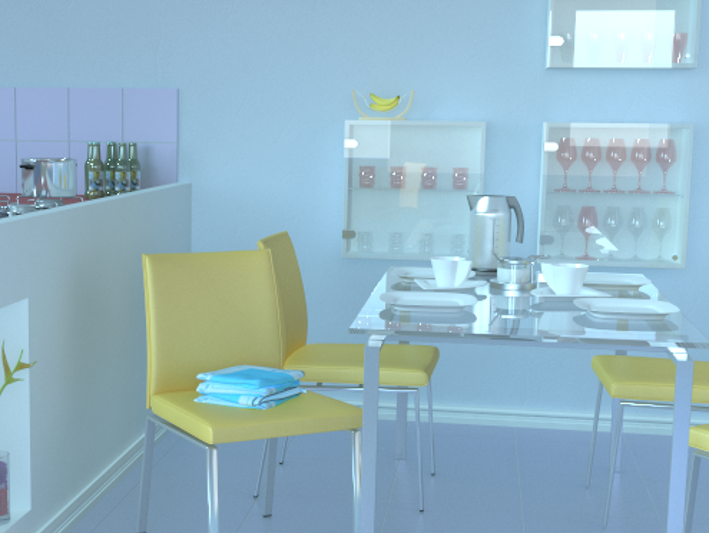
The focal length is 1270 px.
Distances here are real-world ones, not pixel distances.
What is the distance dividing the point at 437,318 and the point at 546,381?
1590 millimetres

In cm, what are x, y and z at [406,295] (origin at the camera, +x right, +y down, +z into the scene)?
(12, 7, 310)

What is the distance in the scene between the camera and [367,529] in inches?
107

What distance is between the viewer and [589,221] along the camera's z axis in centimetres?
411

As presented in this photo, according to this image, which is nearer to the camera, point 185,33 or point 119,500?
point 119,500

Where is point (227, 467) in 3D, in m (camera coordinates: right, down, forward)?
(-0.38, 0.60, 3.72)

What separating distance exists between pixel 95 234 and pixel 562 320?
48.3 inches

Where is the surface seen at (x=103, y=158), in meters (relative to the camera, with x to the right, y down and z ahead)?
(-0.87, -0.38, 4.39)

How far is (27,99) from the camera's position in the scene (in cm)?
439

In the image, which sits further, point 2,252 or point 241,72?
point 241,72

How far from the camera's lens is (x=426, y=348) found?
364cm

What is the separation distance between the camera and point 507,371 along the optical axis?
435cm

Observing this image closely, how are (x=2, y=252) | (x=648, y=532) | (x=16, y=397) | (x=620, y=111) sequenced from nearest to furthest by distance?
(x=2, y=252)
(x=16, y=397)
(x=648, y=532)
(x=620, y=111)

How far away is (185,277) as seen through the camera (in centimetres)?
306

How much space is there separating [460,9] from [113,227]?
1.46 m

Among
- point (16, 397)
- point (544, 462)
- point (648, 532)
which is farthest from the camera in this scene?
point (544, 462)

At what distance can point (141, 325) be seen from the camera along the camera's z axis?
3772 millimetres

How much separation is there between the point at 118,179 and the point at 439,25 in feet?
3.84

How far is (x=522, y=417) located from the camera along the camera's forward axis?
435 centimetres

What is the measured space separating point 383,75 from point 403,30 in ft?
0.52

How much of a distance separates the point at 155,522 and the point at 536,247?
67.5 inches

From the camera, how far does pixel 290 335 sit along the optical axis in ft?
11.6

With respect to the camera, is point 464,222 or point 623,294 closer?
point 623,294
